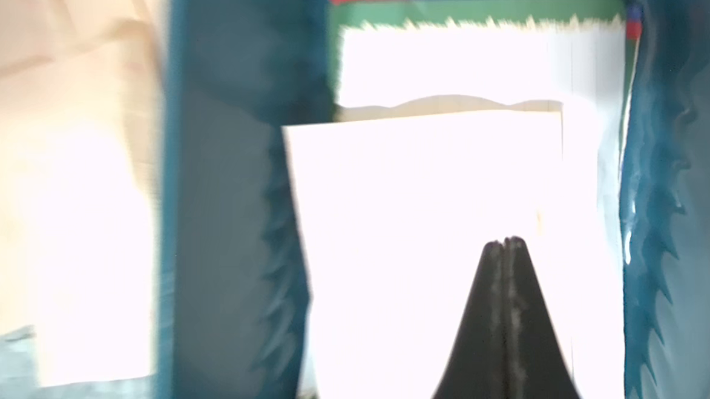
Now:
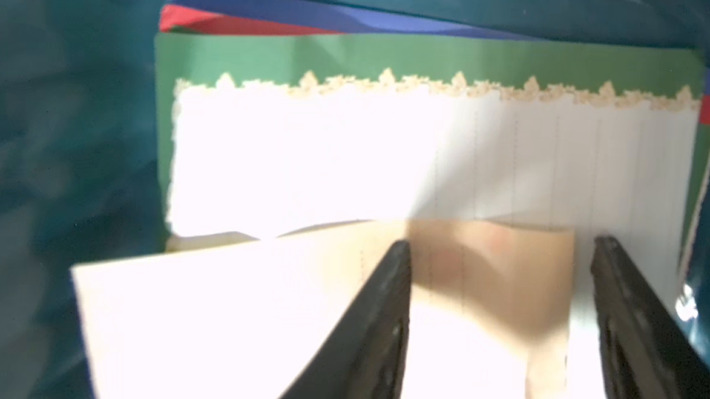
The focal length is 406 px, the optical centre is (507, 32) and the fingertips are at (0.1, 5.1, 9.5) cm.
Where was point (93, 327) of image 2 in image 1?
[294, 161]
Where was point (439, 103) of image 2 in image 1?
[480, 33]
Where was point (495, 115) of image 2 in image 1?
[511, 39]
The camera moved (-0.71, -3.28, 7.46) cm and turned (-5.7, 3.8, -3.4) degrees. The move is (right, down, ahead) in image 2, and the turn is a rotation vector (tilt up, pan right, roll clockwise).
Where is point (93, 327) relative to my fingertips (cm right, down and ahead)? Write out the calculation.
In image 1: (294, 161)
Lens distortion: small
Corrected for the turn = (294, 161) rotated by (5.7, -3.8, 3.4) degrees = (258, 108)
Disparity in y = 108 - 327 = -219 px
Pixels from centre = 108 - 32 = 76 px
Depth = (focal length × move down - pixels from centre × move ahead) / disparity = (406 × (-3.28) - 76 × 7.46) / (-219) = (-1331.68 - 566.96) / (-219) = -1898.64 / (-219) = 8.7 cm
Right of the camera ≈ -8.8 cm
Down from the camera ≈ 5.9 cm
From the fingertips = (right, down, depth) - fingertips = (-8.8, 5.9, 8.7) - (0.1, 5.1, 9.5) = (-8.9, 0.8, -0.8) cm
Would the fingertips close on that exact spot? no
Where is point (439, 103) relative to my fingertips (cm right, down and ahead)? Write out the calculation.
In image 1: (480, 33)
Lens distortion: small
Corrected for the turn = (480, 33) rotated by (5.7, -3.8, 3.4) degrees = (454, -10)
Disparity in y = -10 - 103 = -113 px
Pixels from centre = -10 - 32 = -42 px
Depth = (focal length × move down - pixels from centre × move ahead) / disparity = (406 × (-3.28) - (-42) × 7.46) / (-113) = (-1331.68 - (-313.32)) / (-113) = -1018.36 / (-113) = 9.0 cm
Right of the camera = (x - centre x) × depth / focal length = (439 - 507) × 9.0 / 406 = -1.5 cm
Down from the camera = (y - centre y) × depth / focal length = (103 - 32) × 9.0 / 406 = 1.6 cm
From the fingertips = (right, down, depth) - fingertips = (-1.5, 1.6, 9.0) - (0.1, 5.1, 9.5) = (-1.6, -3.5, -0.5) cm
Would the fingertips close on that exact spot? no
